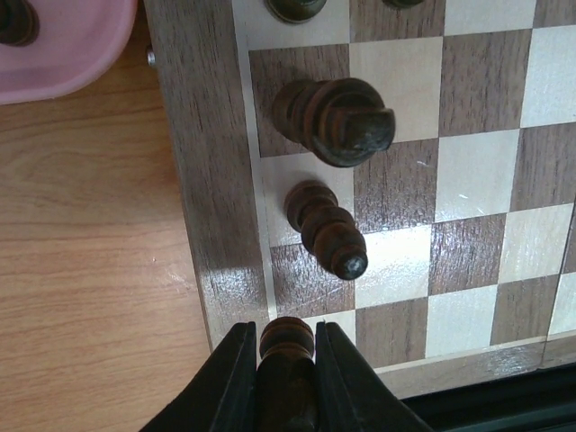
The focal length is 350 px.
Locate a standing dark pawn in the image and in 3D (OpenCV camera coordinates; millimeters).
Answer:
[326,236], at (10, 4, 84)

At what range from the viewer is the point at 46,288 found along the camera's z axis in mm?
137

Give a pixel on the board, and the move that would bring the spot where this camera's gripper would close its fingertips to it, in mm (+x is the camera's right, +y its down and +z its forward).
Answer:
(202,180), offset (-26, -46, 14)

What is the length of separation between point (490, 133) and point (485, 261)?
49 millimetres

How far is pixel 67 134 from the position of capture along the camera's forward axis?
4.75 inches

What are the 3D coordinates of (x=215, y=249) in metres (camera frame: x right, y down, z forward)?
(-0.023, 0.011, 0.117)

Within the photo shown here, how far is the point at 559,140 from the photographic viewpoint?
0.12 meters

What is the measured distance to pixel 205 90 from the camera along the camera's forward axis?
0.10m

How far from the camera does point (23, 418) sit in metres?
0.15

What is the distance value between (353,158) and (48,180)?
0.12 meters

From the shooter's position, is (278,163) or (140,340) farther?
(140,340)

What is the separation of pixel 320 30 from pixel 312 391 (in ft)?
0.32

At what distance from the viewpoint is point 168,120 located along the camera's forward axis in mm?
102

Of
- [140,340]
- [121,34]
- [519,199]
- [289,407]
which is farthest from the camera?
[140,340]

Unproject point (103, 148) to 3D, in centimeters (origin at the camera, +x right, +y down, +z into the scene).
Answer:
(-6.4, -2.4, 12.4)

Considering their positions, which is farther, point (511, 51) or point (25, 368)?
point (25, 368)

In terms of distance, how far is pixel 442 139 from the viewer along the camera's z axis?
0.12m

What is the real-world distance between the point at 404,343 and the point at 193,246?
0.09 m

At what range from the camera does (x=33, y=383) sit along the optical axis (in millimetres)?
149
